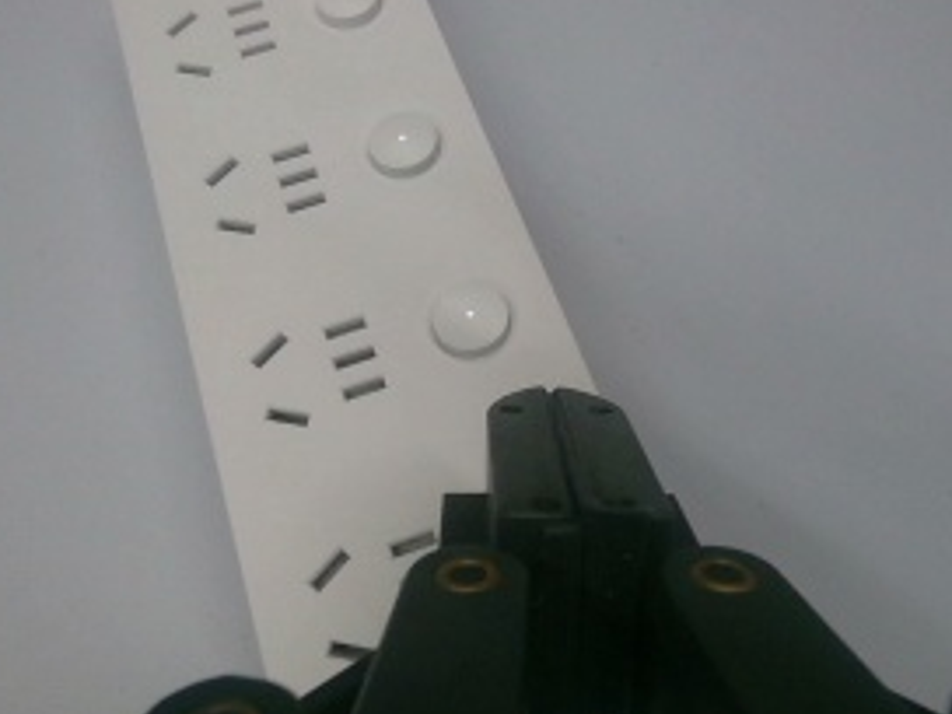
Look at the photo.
How far should the jaws open to grab the round button @ x=470, y=309 in cm? Leave out the unit. -> 1.4
Using depth, how far is the white power strip @ x=372, y=313 from the round button @ x=470, y=309 in cm? Leave out the unit. -> 1.8
